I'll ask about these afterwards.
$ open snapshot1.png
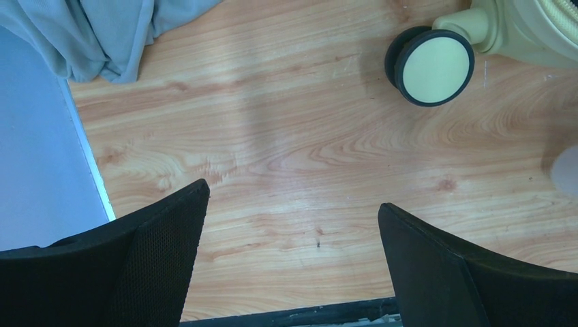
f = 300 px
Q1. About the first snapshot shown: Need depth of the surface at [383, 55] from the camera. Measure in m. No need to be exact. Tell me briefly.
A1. 0.26 m from the camera.

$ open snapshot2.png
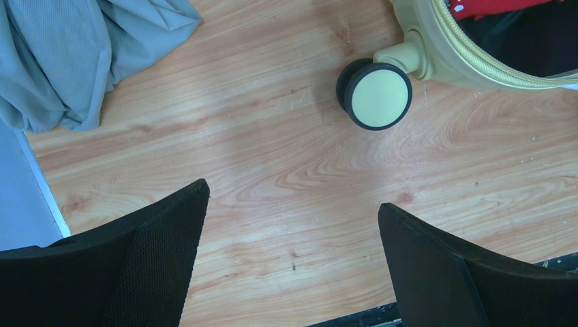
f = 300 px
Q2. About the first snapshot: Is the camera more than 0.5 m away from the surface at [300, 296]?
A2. no

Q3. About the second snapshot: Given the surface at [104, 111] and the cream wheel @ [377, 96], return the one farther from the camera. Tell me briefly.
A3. My answer is the surface at [104, 111].

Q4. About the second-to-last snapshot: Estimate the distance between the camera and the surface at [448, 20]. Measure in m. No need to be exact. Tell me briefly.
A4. 0.21 m.

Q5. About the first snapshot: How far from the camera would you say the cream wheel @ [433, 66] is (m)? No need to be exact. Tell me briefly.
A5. The depth is 0.21 m.

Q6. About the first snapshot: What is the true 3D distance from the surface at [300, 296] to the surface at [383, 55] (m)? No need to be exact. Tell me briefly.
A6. approx 0.26 m

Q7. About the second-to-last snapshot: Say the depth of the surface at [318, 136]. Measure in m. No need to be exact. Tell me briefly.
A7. Approximately 0.28 m.

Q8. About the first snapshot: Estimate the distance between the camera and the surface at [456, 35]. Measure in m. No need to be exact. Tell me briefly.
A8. Close to 0.20 m.

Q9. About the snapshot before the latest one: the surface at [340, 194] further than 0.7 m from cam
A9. no

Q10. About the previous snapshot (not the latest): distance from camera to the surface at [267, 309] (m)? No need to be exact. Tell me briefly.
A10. About 0.33 m from the camera.

